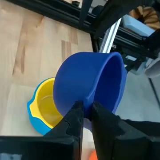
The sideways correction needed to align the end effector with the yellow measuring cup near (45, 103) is 0.055 meters to the left.
